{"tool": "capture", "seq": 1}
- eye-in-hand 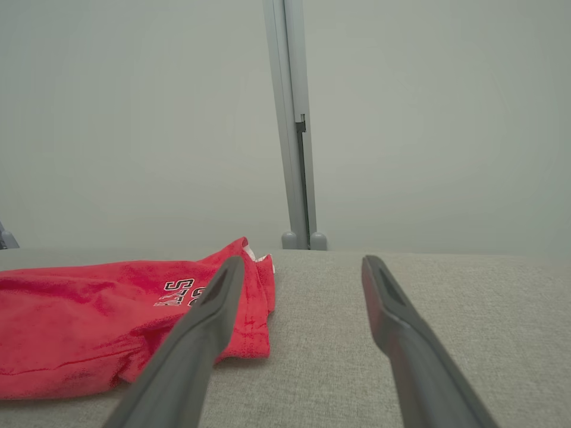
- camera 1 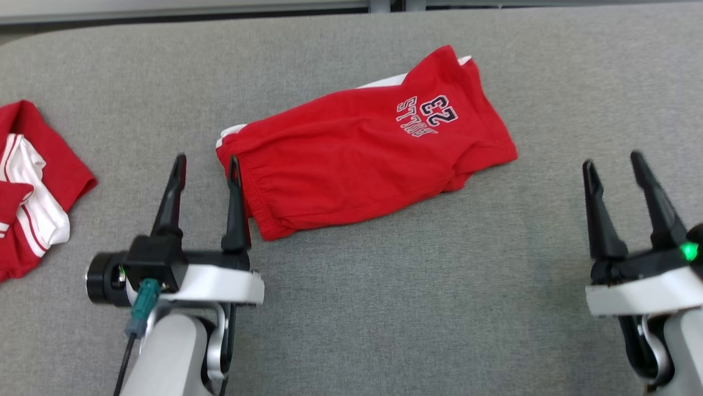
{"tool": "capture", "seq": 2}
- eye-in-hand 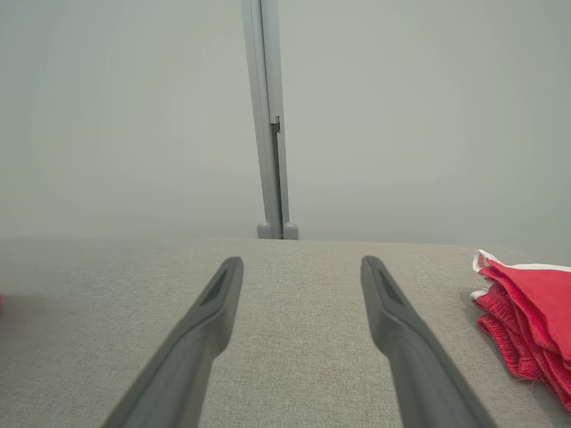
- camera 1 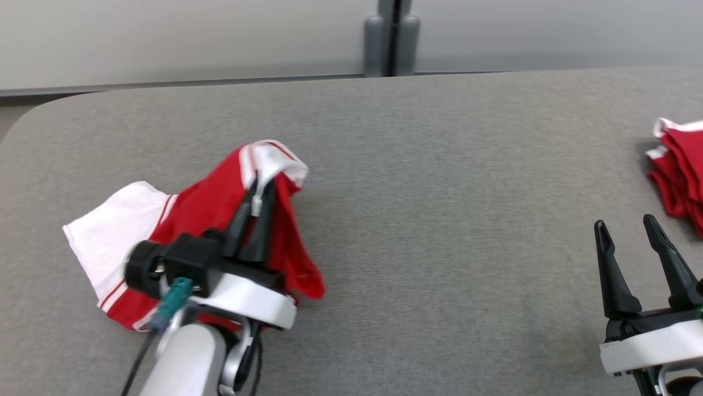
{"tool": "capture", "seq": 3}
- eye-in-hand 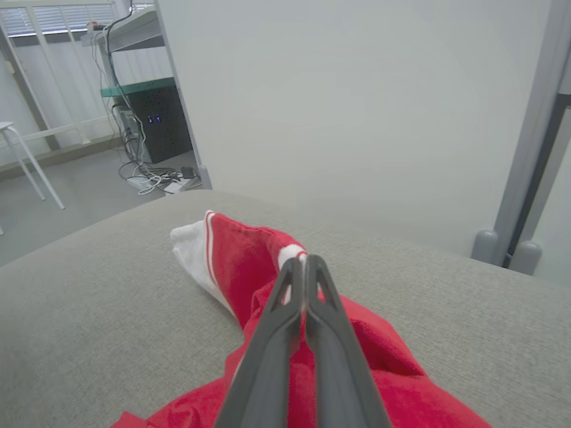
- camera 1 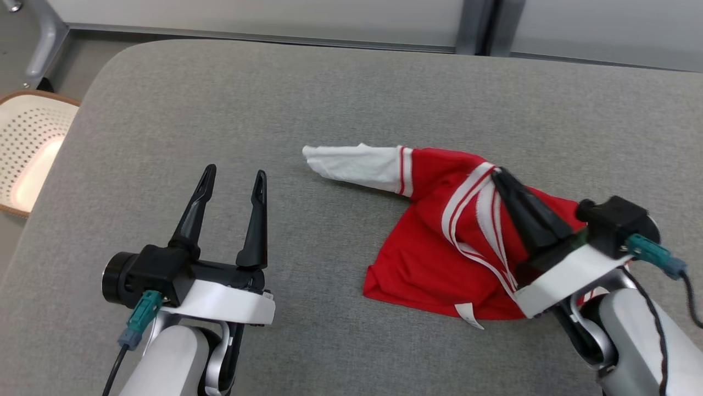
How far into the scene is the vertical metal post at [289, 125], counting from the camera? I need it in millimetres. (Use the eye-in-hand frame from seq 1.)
Approximately 617 mm
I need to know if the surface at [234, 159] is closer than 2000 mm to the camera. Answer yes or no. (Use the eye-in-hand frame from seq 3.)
Yes
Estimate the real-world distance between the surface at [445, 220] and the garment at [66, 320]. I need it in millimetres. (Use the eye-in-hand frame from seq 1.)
Approximately 630 mm
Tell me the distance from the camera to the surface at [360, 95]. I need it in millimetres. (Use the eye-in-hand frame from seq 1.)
Approximately 555 mm
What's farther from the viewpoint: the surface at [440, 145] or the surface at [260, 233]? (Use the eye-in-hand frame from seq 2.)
The surface at [260, 233]
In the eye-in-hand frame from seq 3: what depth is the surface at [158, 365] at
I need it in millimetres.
Approximately 217 mm
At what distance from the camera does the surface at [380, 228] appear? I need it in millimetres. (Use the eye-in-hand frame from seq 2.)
Approximately 731 mm
